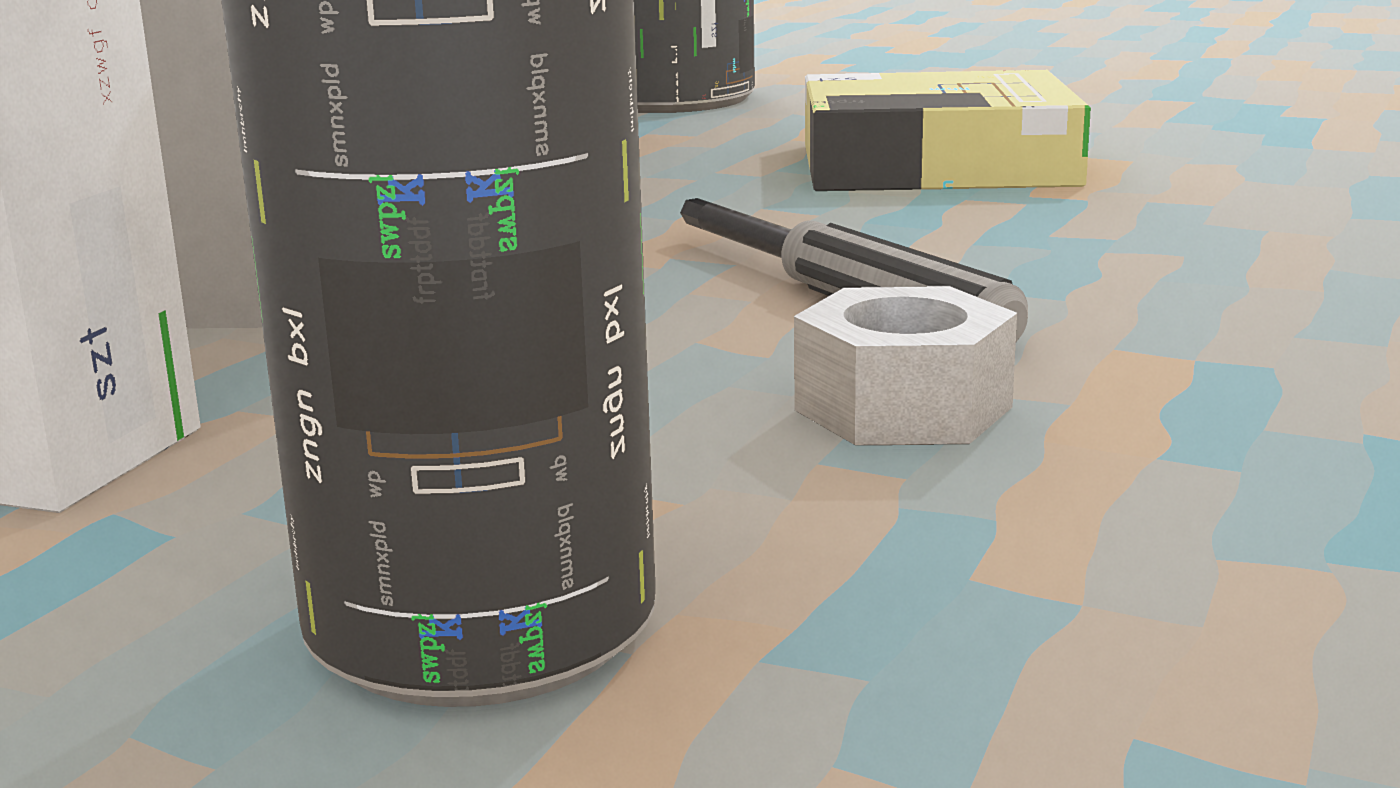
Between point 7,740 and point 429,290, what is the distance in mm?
87

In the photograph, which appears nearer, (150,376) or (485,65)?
(485,65)

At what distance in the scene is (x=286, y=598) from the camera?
25.2 cm

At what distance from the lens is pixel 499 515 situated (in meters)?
0.207

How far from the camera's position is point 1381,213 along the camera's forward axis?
0.465 metres

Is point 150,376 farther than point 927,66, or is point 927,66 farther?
point 927,66

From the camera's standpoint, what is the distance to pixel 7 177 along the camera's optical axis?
265 millimetres

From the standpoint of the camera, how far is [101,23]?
283 millimetres

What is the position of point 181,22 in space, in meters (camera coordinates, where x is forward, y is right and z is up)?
(0.361, -0.118, 0.085)

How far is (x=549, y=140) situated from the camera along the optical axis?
194mm

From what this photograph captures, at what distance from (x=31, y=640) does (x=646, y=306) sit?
0.614 ft

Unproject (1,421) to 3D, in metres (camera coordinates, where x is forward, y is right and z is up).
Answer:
(0.281, -0.124, -0.005)

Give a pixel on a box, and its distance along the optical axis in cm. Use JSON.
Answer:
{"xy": [944, 131], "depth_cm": 49.9}

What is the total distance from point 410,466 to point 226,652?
5.5 cm

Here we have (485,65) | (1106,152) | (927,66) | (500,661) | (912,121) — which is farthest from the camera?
(927,66)

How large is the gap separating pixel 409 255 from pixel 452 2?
0.101 feet

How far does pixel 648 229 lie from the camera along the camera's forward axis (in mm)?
467

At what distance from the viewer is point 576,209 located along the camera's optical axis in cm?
20.0
